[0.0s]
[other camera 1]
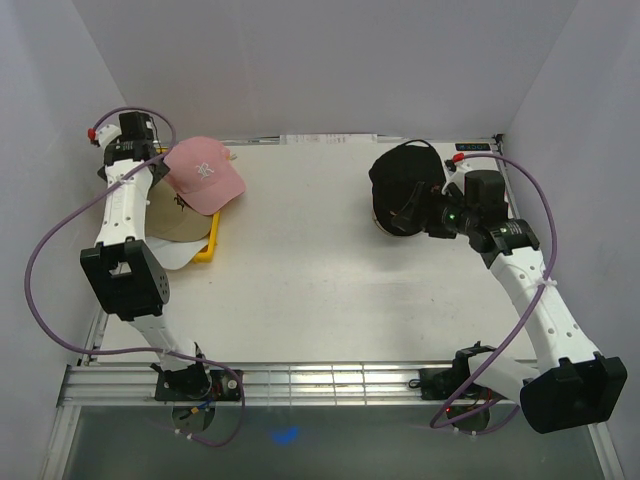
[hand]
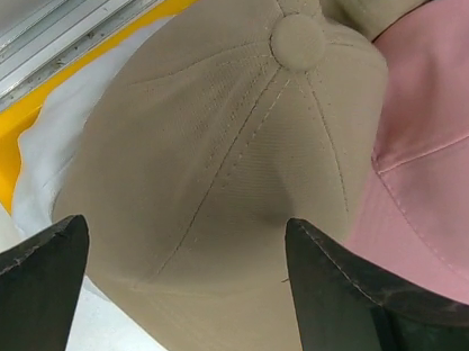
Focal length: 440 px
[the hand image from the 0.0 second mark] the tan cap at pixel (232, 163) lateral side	right
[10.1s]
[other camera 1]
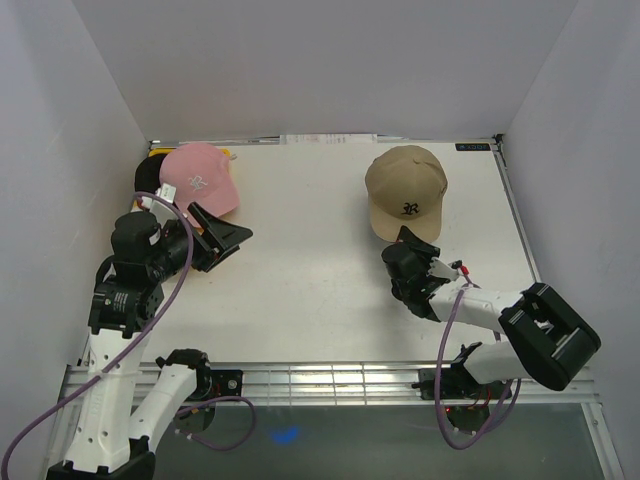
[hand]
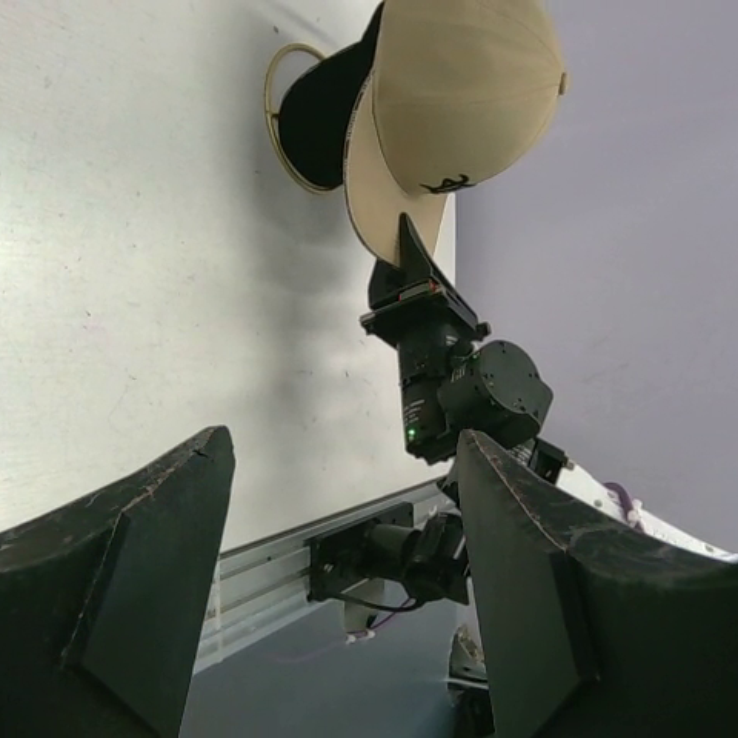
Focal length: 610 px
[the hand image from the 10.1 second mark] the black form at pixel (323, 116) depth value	51.9 cm
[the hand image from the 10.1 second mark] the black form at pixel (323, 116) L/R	left
